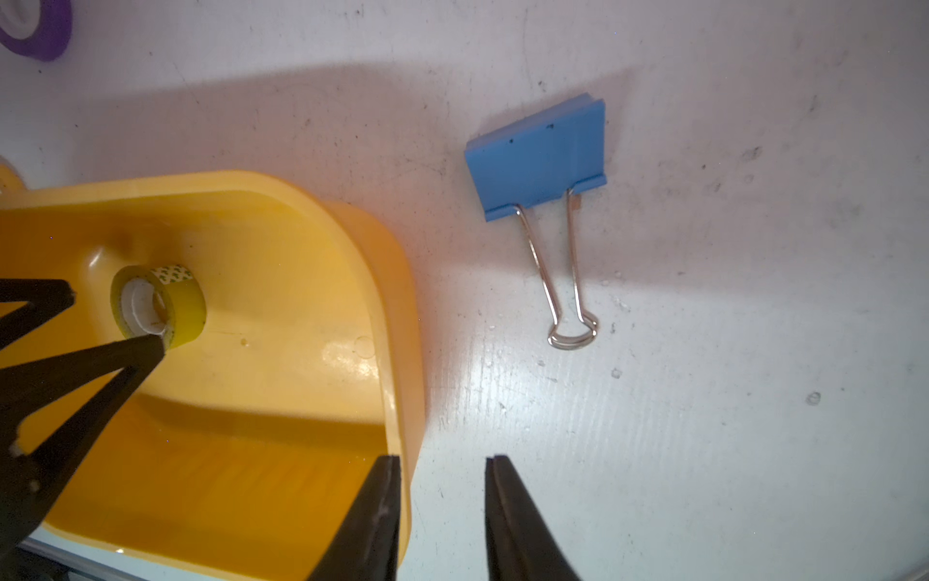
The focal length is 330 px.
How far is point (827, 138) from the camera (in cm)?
11.9
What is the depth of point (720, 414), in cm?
14.9
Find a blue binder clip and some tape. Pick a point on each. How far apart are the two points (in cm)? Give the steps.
Blue binder clip: pixel (533, 162), depth ≈ 12.6 cm
Tape: pixel (156, 297), depth ≈ 19.7 cm
Difference across the image ≈ 21.7 cm
Depth difference = 19.7 − 12.6 = 7.1 cm
Total distance = √(difference across the image² + depth difference²) = √(21.7² + 7.1²) = 22.8 cm
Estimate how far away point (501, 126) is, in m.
0.140
